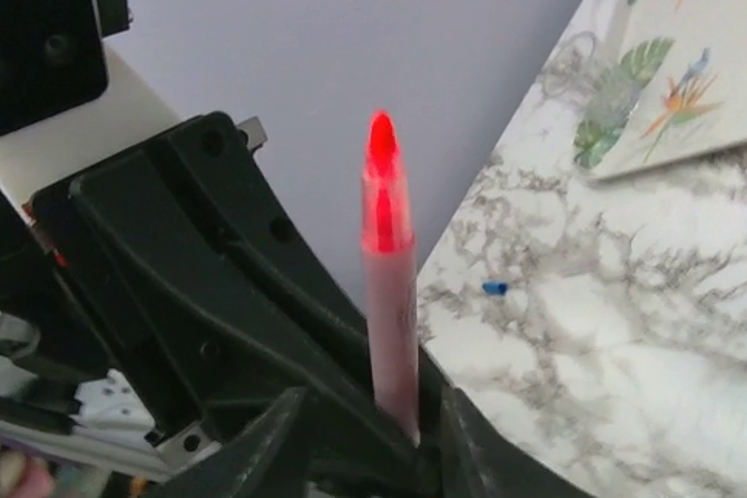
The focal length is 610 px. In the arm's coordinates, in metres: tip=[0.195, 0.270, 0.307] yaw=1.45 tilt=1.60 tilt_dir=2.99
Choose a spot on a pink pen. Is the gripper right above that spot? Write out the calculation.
Pink pen: at (388, 241)
Going straight down, the gripper lands at: (390, 408)
Gap right in the image ~ 0.041 m
Gap up in the image ~ 0.001 m
Image right, in the arm's axes = (cos(yaw), sin(yaw)) = (cos(1.45), sin(1.45)) = (0.121, 0.993)
Image up, in the arm's axes = (-sin(yaw), cos(yaw)) = (-0.993, 0.121)
Move = gap right * image right + gap up * image up = 0.041 * (0.121, 0.993) + 0.001 * (-0.993, 0.121) = (0.004, 0.041) m
Target = tip + move = (0.195, 0.270) + (0.004, 0.041) = (0.199, 0.311) m
Length of the move = sqrt(0.004**2 + 0.041**2) = 0.041 m
Lined up (within 0.02 m)? 0.041 >= 0.02, so no
